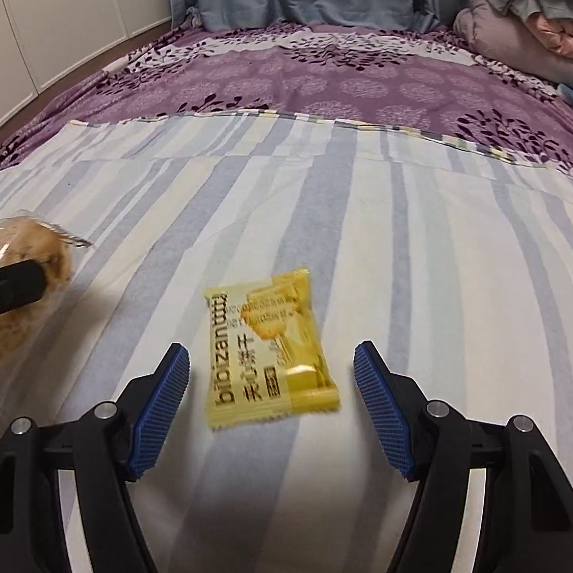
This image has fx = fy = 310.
> How do I get the purple floral cover at pixel (323, 78) to the location of the yellow snack packet at pixel (272, 353)? Answer in camera directions: left/right, up/down, forward/back. Use cm. Use signs: + is right and down and forward.
(-10.4, 41.2, -42.0)
> Do you think the yellow snack packet at pixel (272, 353) is narrow enough for the gripper fingers if they open to 2 centimeters?
no
